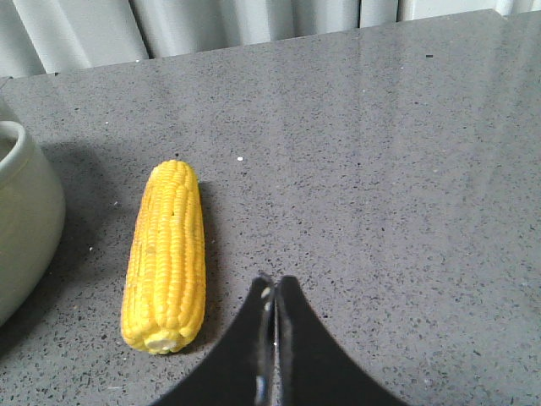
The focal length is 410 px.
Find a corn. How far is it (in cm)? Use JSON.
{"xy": [164, 289], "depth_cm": 24.7}
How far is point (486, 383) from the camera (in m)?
0.232
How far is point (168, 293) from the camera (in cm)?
24.6
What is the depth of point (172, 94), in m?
0.511
